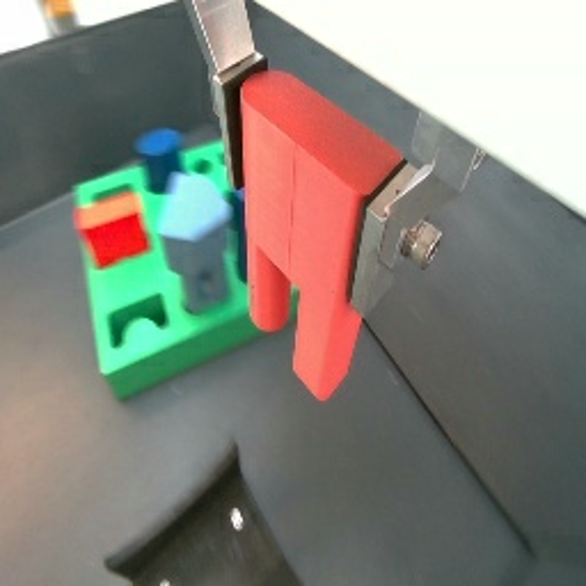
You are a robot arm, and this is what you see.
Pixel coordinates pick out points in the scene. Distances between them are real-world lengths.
Euclidean pixel (287, 491)–pixel (225, 536): 7.0 cm.
spatial distance pixel (198, 129) to pixel (127, 465): 43.3 cm.
pixel (127, 465) camera depth: 37.1 cm.
estimated depth of pixel (198, 129): 62.4 cm.
depth to pixel (351, 19): 8.1 cm.
depth of pixel (472, 298): 38.8 cm.
